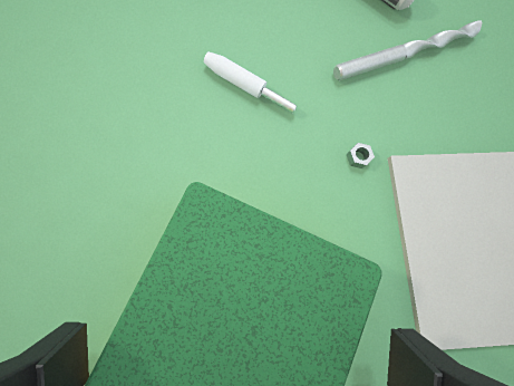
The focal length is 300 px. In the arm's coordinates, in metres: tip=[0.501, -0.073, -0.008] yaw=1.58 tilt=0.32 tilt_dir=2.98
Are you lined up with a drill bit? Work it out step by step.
Drill bit: pixel (403, 51)
Spot straight below the gripper: (236, 349)
Error right in the image ≈ 0.079 m
Error up in the image ≈ 0.129 m
Image right, in the arm's axes = (cos(yaw), sin(yaw)) = (cos(1.58), sin(1.58)) = (-0.009, 1.000)
Image up, in the arm's axes = (-sin(yaw), cos(yaw)) = (-1.000, -0.009)
Move = error right × image right + error up × image up = 0.079 × (-0.009, 1.000) + 0.129 × (-1.000, -0.009) = (-0.130, 0.078) m
Target = tip + move = (0.501, -0.073) + (-0.130, 0.078) = (0.371, 0.005) m
Distance to move = √((-0.130)² + 0.078²) = 0.152 m
Lined up (within 0.02 m)? 0.152 ≥ 0.02, so no
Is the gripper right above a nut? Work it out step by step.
Nut: pixel (364, 151)
Spot straight below the gripper: (236, 349)
Error right in the image ≈ 0.059 m
Error up in the image ≈ 0.079 m
Image right, in the arm's axes = (cos(yaw), sin(yaw)) = (cos(1.58), sin(1.58)) = (-0.009, 1.000)
Image up, in the arm's axes = (-sin(yaw), cos(yaw)) = (-1.000, -0.009)
Move = error right × image right + error up × image up = 0.059 × (-0.009, 1.000) + 0.079 × (-1.000, -0.009) = (-0.080, 0.058) m
Target = tip + move = (0.501, -0.073) + (-0.080, 0.058) = (0.421, -0.015) m
Distance to move = √((-0.080)² + 0.058²) = 0.099 m
Lined up (within 0.02 m)? 0.099 ≥ 0.02, so no
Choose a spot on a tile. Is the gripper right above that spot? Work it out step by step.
Tile: pixel (493, 248)
Spot straight below the gripper: (236, 349)
Error right in the image ≈ 0.112 m
Error up in the image ≈ 0.037 m
Image right, in the arm's axes = (cos(yaw), sin(yaw)) = (cos(1.58), sin(1.58)) = (-0.009, 1.000)
Image up, in the arm's axes = (-sin(yaw), cos(yaw)) = (-1.000, -0.009)
Move = error right × image right + error up × image up = 0.112 × (-0.009, 1.000) + 0.037 × (-1.000, -0.009) = (-0.038, 0.112) m
Target = tip + move = (0.501, -0.073) + (-0.038, 0.112) = (0.463, 0.039) m
Distance to move = √((-0.038)² + 0.112²) = 0.118 m
Lined up (within 0.02 m)? 0.118 ≥ 0.02, so no
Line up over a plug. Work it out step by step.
Plug: pixel (244, 79)
Spot straight below the gripper: (236, 349)
Error right in the image ≈ 0.003 m
Error up in the image ≈ 0.110 m
Image right, in the arm's axes = (cos(yaw), sin(yaw)) = (cos(1.58), sin(1.58)) = (-0.009, 1.000)
Image up, in the arm's axes = (-sin(yaw), cos(yaw)) = (-1.000, -0.009)
Move = error right × image right + error up × image up = 0.003 × (-0.009, 1.000) + 0.110 × (-1.000, -0.009) = (-0.110, 0.002) m
Target = tip + move = (0.501, -0.073) + (-0.110, 0.002) = (0.391, -0.071) m
Distance to move = √((-0.110)² + 0.002²) = 0.110 m
Lined up before moving (within 0.02 m)? 0.110 ≥ 0.02, so no
